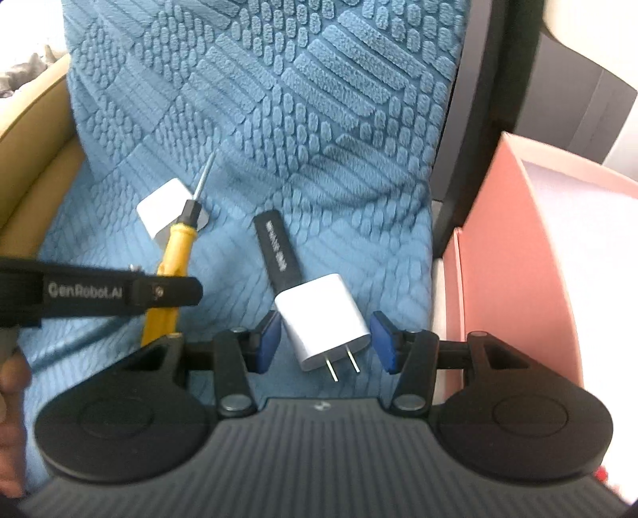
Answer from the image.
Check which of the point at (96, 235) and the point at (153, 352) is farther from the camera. The point at (96, 235) is the more distant one.
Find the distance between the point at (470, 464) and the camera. The point at (470, 464) sits about 3.7cm away.
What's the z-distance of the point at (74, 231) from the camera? 22.0cm, roughly.
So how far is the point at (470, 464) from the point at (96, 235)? My estimate is 31.8cm.
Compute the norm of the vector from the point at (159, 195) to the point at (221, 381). ~20.5cm
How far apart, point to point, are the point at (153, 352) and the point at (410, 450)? They're about 7.6cm apart.
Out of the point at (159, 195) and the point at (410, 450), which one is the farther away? It's the point at (159, 195).
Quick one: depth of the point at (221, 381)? I'd estimate 6.4cm.
